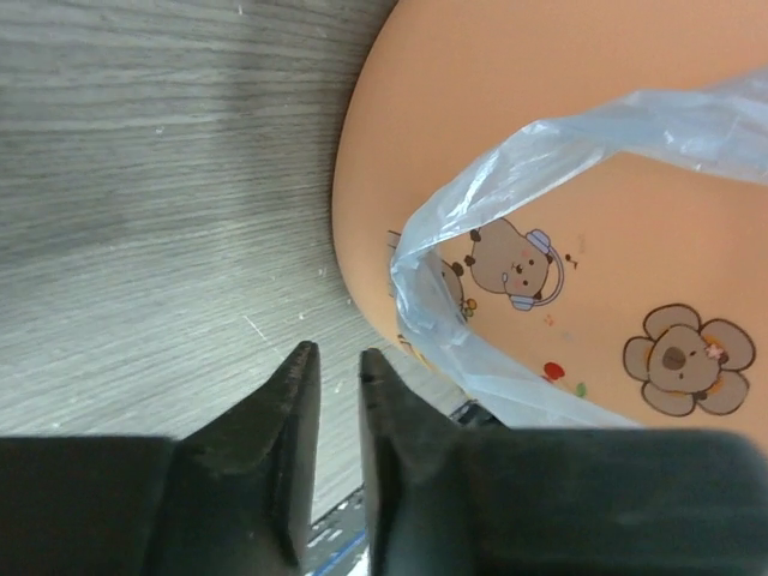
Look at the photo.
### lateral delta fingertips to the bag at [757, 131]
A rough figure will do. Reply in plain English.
Maybe 8 centimeters right.

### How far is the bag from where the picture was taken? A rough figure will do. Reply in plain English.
10 centimeters, roughly.

